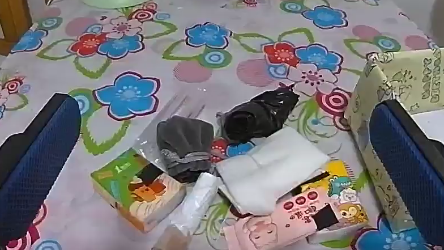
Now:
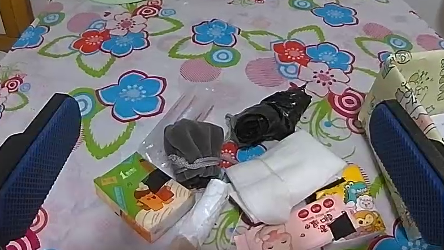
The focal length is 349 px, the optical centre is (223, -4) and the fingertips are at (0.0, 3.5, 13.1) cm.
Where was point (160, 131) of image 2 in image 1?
[153, 128]
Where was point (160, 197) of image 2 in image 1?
[153, 189]
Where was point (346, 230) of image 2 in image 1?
[329, 221]
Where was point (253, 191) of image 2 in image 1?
[241, 184]
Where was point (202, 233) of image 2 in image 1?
[193, 223]
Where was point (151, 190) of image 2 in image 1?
[144, 183]
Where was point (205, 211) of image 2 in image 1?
[195, 203]
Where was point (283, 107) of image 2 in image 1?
[271, 106]
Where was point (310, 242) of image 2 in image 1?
[295, 232]
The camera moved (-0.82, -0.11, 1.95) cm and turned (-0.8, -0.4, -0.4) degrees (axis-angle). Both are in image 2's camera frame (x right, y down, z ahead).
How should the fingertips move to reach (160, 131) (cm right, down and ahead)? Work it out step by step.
Same point in image 1: (153, 128)
Lens distortion: too large to triangulate
Estimated depth: about 33.9 cm
Right of the camera: about -6.5 cm
Down from the camera: about 14.0 cm
Offset = (right, down, depth) - fingertips = (-6.5, 14.0, 33.9) - (0.0, 3.5, 13.1) = (-6.5, 10.5, 20.8) cm
Between the fingers? no
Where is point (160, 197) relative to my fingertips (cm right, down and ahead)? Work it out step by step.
Same point in image 1: (153, 189)
Lens distortion: too large to triangulate
Estimated depth: about 24.7 cm
Right of the camera: about -5.1 cm
Down from the camera: about 16.3 cm
Offset = (right, down, depth) - fingertips = (-5.1, 16.3, 24.7) - (0.0, 3.5, 13.1) = (-5.1, 12.8, 11.6) cm
Between the fingers? no
